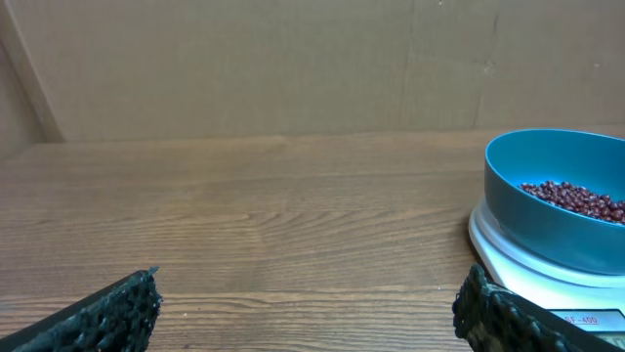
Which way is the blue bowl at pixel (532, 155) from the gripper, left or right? right
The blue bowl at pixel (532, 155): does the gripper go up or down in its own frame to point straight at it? down
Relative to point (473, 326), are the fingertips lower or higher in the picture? higher
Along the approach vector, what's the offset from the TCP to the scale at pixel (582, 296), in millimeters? 114mm
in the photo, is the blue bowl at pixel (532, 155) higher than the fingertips yes
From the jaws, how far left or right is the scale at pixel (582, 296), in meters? 0.216m to the right
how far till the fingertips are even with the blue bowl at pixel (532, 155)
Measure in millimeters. 254mm
